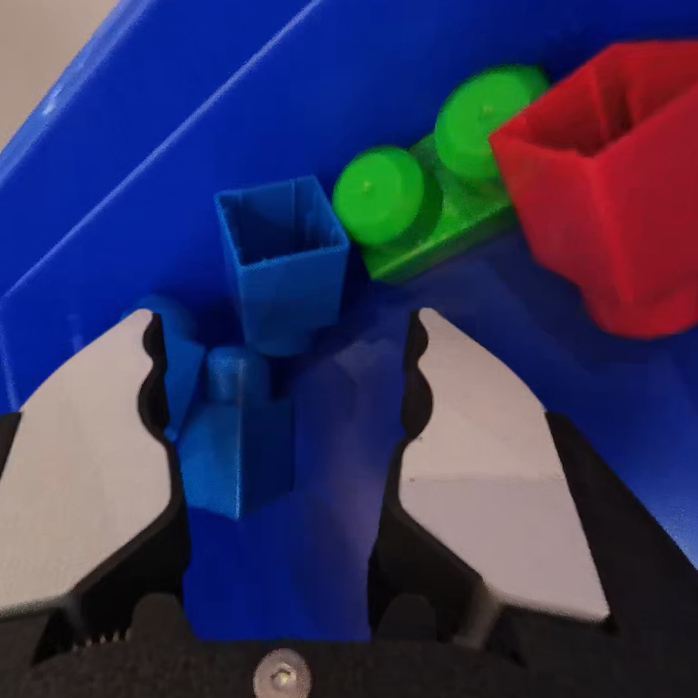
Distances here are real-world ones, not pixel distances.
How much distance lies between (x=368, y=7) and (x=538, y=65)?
5.6 cm

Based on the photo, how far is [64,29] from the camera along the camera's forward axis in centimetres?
25.7

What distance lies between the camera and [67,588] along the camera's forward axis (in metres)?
0.057

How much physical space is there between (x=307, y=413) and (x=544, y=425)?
10.7 centimetres

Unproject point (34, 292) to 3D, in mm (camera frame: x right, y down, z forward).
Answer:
(-107, -19, 149)

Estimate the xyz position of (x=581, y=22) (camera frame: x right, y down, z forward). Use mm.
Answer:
(54, -79, 123)

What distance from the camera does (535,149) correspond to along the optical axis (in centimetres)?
9.7

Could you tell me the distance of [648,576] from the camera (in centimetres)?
6.8

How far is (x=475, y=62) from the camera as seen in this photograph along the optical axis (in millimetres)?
125

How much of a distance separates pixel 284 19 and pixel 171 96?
0.029 metres

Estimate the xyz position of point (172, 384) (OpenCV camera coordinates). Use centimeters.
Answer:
(-5.9, 1.1, 15.2)

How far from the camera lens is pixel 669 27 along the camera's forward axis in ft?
0.355

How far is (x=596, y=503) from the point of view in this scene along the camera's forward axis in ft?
0.254

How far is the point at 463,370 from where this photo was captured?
4.10 inches

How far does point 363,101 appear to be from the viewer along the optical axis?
0.404 ft
